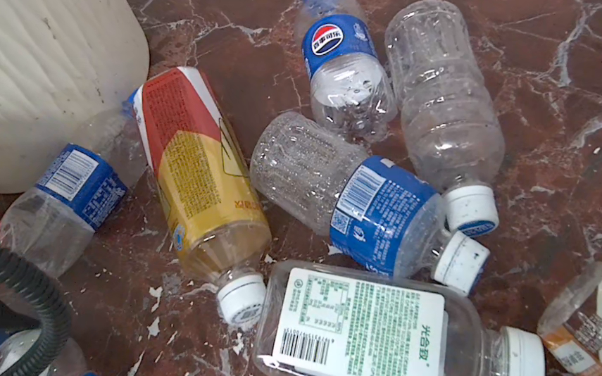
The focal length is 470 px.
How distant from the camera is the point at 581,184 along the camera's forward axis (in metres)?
0.334

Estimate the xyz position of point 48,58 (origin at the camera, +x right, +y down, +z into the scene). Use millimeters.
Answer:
(-187, -90, 341)

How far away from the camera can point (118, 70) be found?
16.13 inches

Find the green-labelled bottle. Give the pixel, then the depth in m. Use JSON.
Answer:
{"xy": [357, 340], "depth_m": 0.282}

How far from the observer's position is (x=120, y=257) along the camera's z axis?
0.383 m

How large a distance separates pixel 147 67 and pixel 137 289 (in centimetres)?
20.6

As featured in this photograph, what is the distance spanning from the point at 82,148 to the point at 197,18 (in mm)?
188

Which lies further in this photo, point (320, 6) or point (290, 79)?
point (290, 79)

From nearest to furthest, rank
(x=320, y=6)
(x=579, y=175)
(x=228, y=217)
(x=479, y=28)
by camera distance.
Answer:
(x=228, y=217), (x=579, y=175), (x=320, y=6), (x=479, y=28)

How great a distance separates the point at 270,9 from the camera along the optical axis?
0.465m

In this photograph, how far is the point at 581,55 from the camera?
0.374m

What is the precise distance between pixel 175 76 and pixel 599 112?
0.320 meters

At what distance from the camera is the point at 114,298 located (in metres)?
0.369

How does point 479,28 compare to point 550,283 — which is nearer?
point 550,283

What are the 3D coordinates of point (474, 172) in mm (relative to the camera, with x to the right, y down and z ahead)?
(110, -11, 307)

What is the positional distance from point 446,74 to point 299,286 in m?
0.164

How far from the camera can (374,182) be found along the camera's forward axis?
0.293 m

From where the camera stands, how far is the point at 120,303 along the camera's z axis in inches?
14.42
